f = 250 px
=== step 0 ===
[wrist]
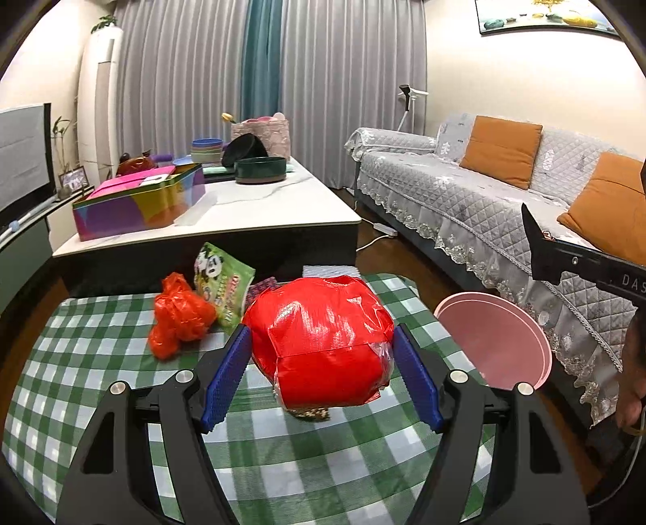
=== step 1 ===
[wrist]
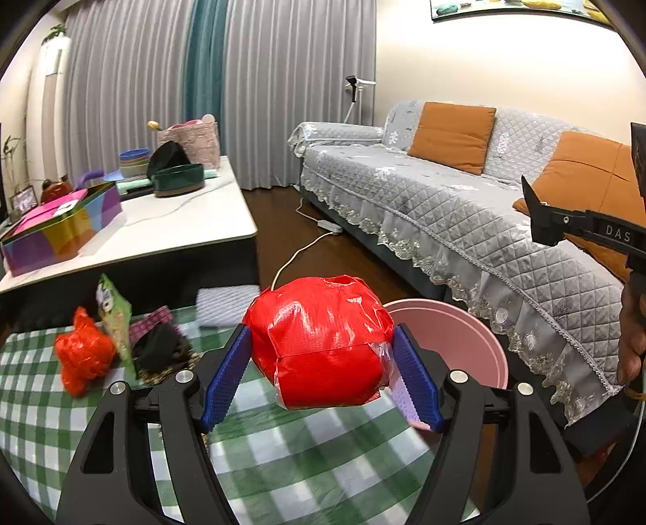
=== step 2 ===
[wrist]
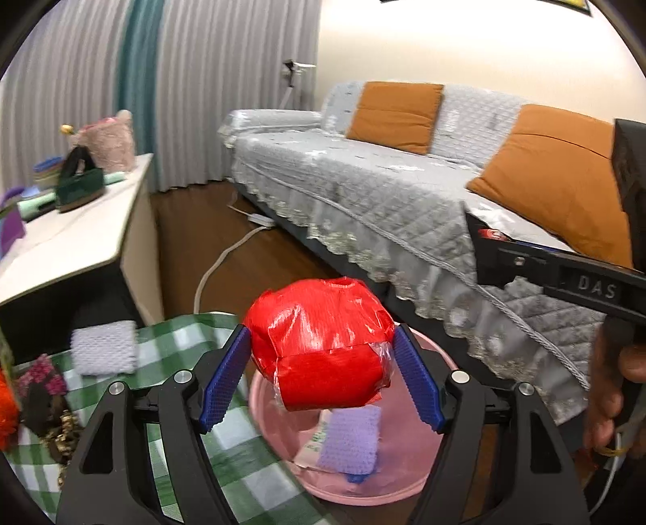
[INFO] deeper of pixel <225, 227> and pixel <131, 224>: Pixel <225, 227>
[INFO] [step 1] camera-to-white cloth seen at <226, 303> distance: 12.1 in
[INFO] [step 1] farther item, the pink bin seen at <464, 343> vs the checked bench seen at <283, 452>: The pink bin
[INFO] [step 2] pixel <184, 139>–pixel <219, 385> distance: 82.7 in
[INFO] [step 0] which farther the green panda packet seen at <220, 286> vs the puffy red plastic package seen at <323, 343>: The green panda packet
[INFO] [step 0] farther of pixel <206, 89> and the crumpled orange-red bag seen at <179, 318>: Pixel <206, 89>
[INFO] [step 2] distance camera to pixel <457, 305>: 18.2 in
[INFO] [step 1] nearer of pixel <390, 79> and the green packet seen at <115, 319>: The green packet seen at <115, 319>
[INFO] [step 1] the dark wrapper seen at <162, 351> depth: 7.9 in
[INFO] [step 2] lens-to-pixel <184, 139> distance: 61.8 in
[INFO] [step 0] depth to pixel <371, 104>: 75.5 in
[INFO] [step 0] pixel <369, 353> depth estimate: 4.2 in
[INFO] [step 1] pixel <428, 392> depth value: 2.8 in
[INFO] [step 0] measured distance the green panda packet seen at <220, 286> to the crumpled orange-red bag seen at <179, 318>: 3.1 in
